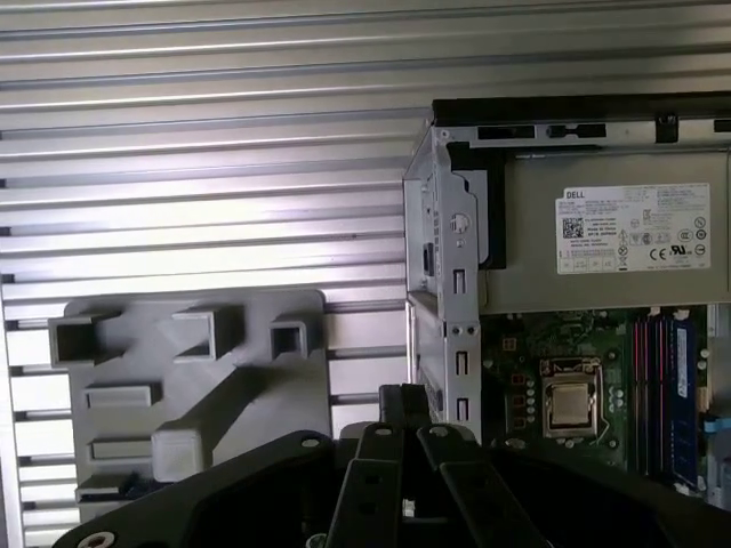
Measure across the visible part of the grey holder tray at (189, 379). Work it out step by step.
Actual span ≈ 21.9 cm
Edge pixels: (72, 412), (327, 365)
Span in the image = √((327 − 72)² + (412 − 365)²) = 259 px
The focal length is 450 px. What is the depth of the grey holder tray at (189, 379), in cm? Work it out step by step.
Distance from the camera = focal length × actual span ÷ span in the image = 450 × 21.9 ÷ 259 = 38.1 cm
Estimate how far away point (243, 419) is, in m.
0.378
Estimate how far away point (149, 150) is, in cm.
37.3
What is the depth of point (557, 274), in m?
0.222
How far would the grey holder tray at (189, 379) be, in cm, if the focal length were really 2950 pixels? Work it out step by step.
Distance from the camera = focal length × actual span ÷ span in the image = 2950 × 21.9 ÷ 259 = 249.4 cm
